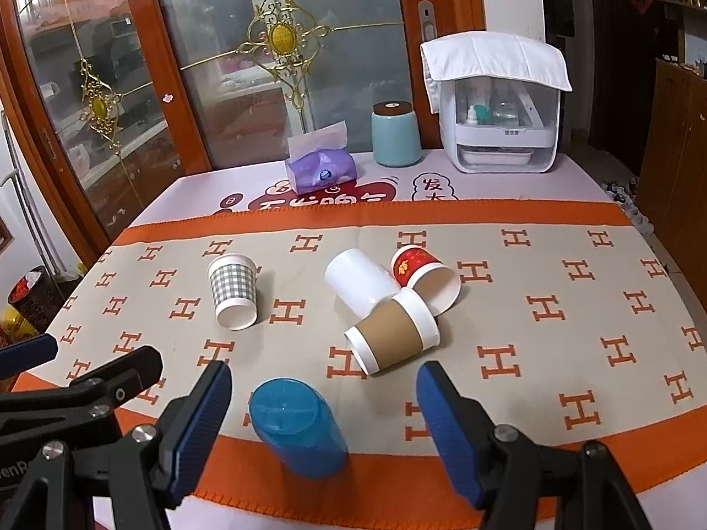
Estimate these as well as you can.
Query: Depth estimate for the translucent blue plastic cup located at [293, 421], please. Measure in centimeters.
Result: 23.0 centimeters.
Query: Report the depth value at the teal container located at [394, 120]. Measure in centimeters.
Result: 64.4 centimeters.
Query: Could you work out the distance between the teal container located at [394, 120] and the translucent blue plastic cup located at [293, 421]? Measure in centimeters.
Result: 62.4 centimeters.
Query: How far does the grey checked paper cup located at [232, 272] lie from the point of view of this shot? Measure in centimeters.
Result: 43.6 centimeters.
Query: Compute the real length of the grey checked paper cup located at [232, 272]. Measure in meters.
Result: 0.102 meters.
